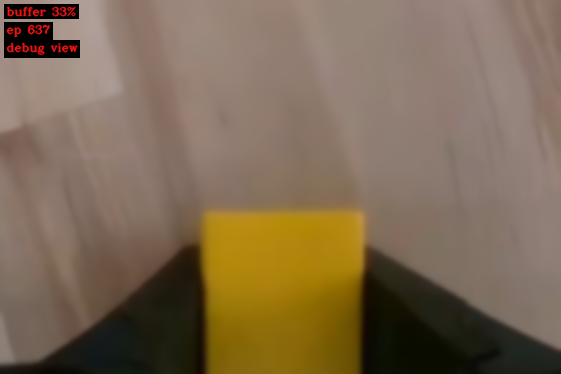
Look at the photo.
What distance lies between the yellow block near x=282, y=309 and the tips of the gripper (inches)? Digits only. 0.9
